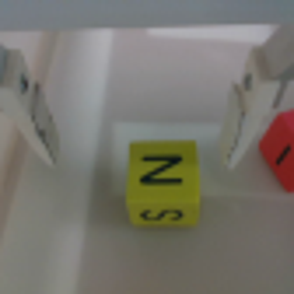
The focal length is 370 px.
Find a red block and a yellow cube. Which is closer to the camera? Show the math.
Red block: at (281, 148), depth ≈ 20.0 cm
Yellow cube: at (162, 187), depth ≈ 17.6 cm
Depths: 17.6 < 20.0
Closer to the camera: yellow cube
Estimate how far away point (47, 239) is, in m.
0.196
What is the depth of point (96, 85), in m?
0.251
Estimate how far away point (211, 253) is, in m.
0.193
